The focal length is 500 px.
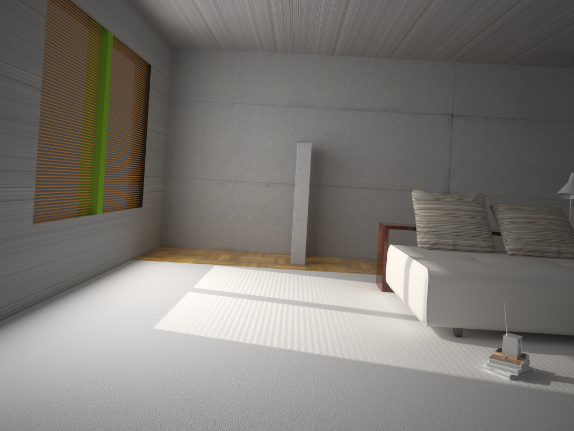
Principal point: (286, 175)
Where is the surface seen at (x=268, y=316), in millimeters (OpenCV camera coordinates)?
(-151, 1162, 4106)

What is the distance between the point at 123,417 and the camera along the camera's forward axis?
2.26 meters

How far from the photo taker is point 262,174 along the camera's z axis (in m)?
7.78

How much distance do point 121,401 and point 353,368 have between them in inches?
53.7

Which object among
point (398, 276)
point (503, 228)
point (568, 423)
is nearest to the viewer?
point (568, 423)

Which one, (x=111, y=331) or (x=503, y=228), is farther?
(x=503, y=228)

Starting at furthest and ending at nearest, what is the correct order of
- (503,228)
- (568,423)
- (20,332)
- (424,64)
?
(424,64), (503,228), (20,332), (568,423)

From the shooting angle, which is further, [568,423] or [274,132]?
[274,132]

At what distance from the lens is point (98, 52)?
17.1 ft

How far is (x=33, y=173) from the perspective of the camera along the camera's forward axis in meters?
3.90

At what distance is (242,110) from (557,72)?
4.95 metres

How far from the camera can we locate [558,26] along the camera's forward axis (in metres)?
5.88

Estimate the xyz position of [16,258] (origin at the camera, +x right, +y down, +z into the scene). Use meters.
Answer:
(-2.03, 0.62, 3.72)

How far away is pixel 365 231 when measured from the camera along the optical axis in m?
7.74

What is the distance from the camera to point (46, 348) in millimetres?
3080

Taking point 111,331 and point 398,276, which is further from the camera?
point 398,276

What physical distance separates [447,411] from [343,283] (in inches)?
125

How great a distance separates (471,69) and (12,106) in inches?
257

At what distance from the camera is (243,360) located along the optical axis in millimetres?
3064

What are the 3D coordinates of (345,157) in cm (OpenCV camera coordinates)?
(92, -28, 776)

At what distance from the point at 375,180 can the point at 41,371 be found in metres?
5.81

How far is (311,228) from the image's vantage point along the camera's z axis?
7756 millimetres

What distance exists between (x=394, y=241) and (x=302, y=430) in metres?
5.72
